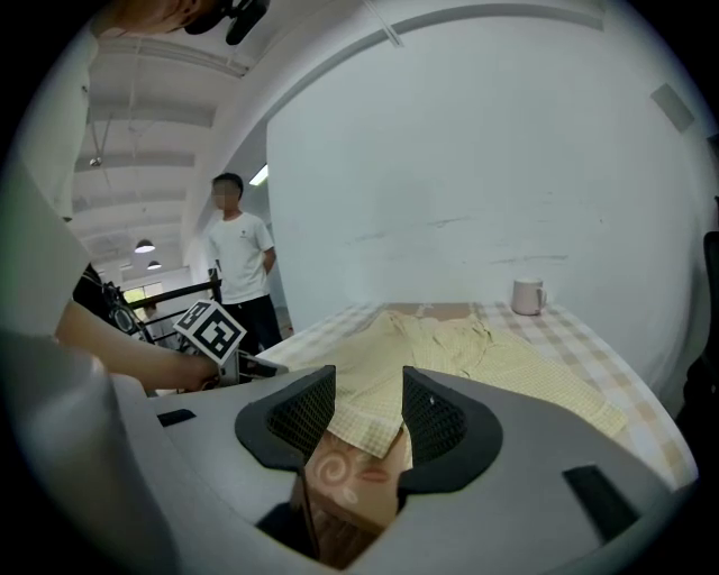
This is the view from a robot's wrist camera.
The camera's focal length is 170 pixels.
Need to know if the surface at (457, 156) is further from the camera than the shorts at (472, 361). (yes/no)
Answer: yes
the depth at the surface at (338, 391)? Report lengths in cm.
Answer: Its depth is about 25.5 cm.
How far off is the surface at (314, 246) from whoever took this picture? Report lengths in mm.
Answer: The camera is 854 mm from the surface at (314, 246).
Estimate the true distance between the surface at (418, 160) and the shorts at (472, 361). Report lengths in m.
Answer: 0.640 m
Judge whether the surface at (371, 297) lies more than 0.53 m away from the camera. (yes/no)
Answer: yes
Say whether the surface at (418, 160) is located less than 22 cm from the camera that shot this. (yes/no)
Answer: no
